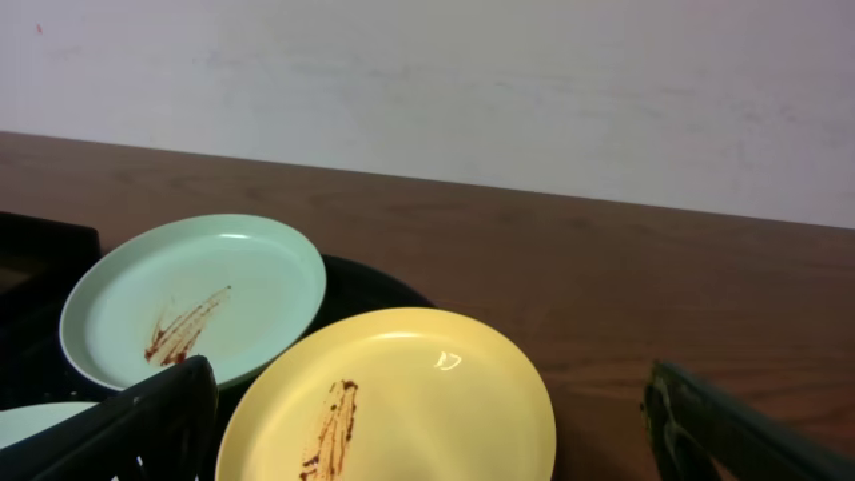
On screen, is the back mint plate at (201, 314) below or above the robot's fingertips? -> above
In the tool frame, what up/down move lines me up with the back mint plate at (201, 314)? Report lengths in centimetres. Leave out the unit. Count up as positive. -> -12
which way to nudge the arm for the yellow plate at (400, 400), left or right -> left
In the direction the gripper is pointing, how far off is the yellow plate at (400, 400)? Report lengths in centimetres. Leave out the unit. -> 14
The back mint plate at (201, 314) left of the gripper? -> yes
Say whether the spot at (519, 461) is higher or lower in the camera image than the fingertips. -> lower
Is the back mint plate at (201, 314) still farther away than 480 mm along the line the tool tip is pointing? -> no
